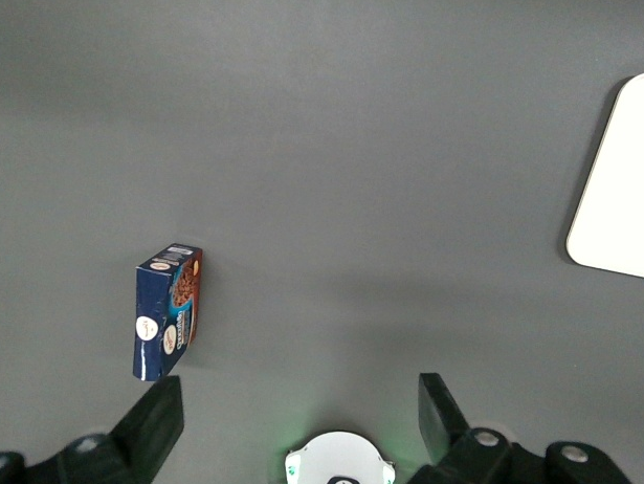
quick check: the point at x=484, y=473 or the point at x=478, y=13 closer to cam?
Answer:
The point at x=484, y=473
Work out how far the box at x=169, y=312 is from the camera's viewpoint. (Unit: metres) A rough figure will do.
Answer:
0.53 m
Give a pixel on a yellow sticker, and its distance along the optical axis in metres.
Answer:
No yellow sticker in view, so I can't say.
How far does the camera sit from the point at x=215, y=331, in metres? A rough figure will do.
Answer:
0.66 m
